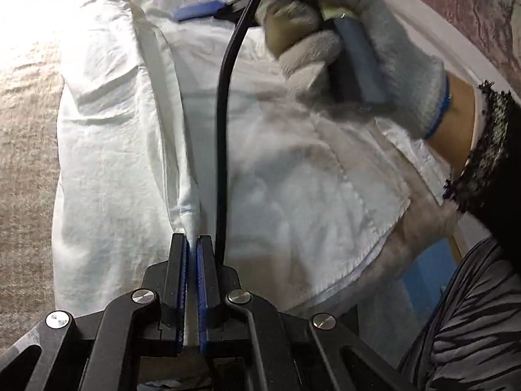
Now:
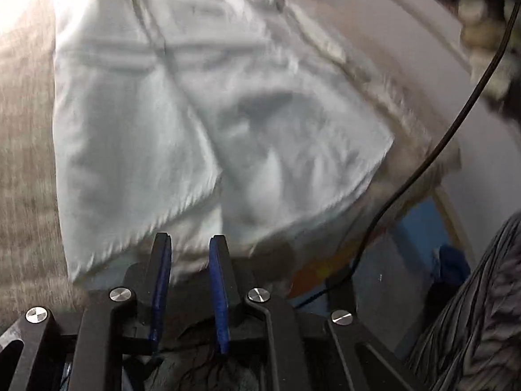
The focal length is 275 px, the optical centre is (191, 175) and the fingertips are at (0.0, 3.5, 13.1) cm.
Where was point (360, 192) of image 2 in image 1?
[371, 260]
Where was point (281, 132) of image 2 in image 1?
[296, 198]
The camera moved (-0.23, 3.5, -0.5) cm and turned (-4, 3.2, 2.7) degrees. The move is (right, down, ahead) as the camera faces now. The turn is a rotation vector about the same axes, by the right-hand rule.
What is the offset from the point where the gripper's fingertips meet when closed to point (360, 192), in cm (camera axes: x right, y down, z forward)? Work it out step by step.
Same point in image 1: (371, 260)
Lens distortion: too large to triangulate
Depth by eye ≈ 20.1 cm
Right of the camera ≈ 14.4 cm
Down from the camera ≈ 1.5 cm
Offset = (right, down, depth) − fingertips = (14.4, 1.5, 20.1) − (0.0, 3.5, 13.1) = (14.4, -2.0, 7.0) cm
Would the fingertips close on that exact spot? no
